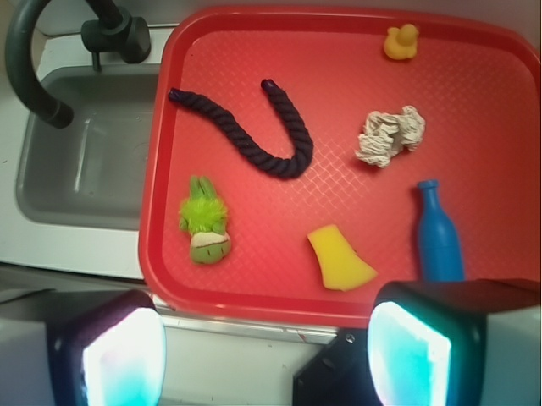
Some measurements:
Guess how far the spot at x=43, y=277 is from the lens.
around 286 mm
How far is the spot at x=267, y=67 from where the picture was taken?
around 287 mm
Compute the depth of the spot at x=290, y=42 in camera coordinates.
around 288 mm
